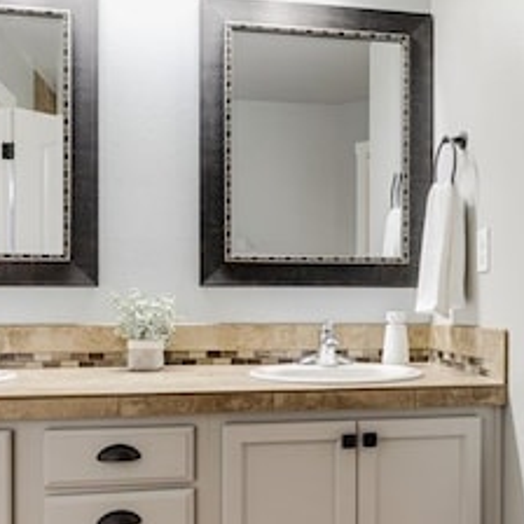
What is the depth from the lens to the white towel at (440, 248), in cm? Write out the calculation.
Opposite edges: (451, 182), (439, 317)
Physical size across the line of sight ≈ 38.3 cm
Size in pixels = √((451 - 439)² + (317 - 182)²) = 136 px
Focal length ≈ 730 px
Depth = focal length · physical size / size in pixels = 730 · 38.3 / 136 = 205.6 cm
